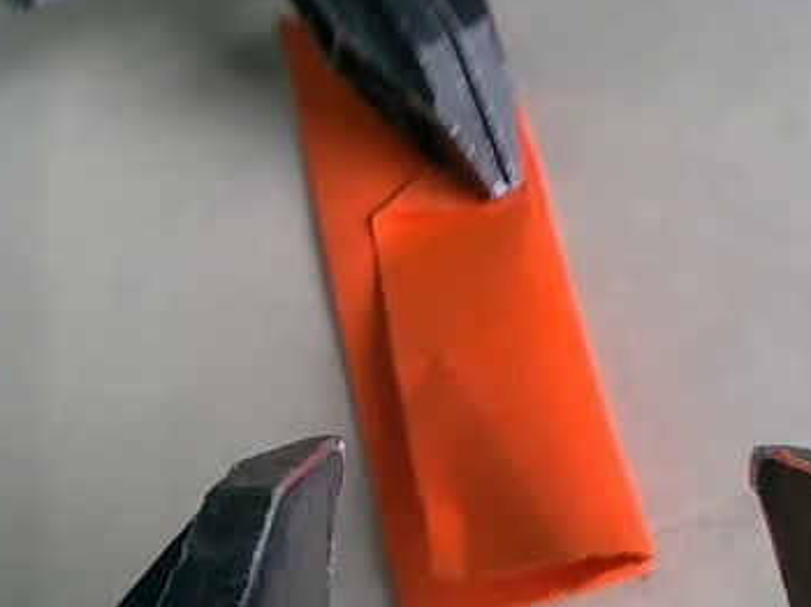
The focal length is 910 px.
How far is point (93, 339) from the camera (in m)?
0.174
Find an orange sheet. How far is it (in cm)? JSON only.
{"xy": [506, 499], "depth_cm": 14.9}
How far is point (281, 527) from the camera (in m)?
0.076
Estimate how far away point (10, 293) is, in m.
0.180
